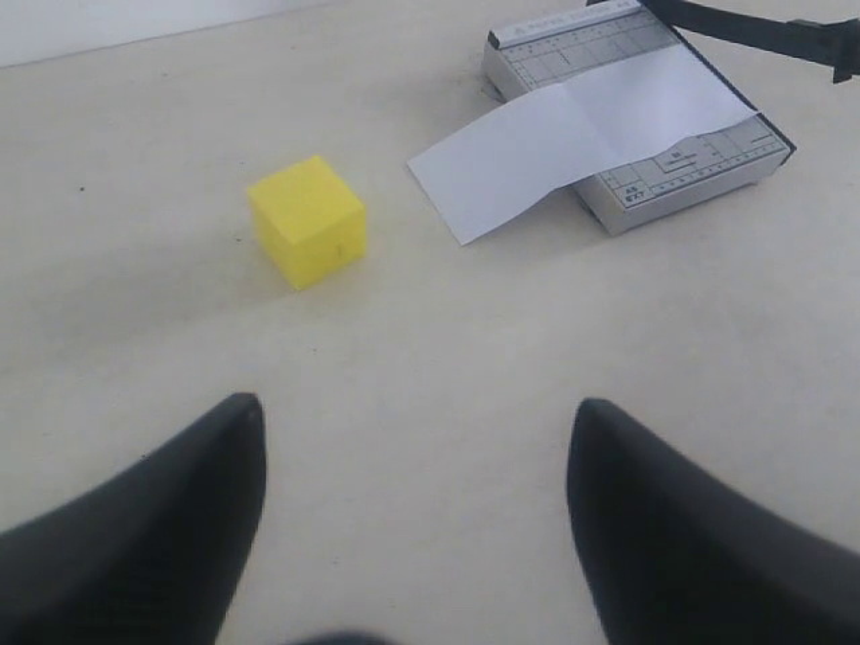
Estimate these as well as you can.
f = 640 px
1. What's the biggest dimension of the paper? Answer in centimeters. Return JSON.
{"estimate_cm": 29.1}
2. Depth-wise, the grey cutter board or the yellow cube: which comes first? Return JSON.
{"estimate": "yellow cube"}
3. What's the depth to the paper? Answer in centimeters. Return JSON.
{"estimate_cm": 55.8}
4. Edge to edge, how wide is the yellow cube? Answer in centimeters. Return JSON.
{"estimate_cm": 8.2}
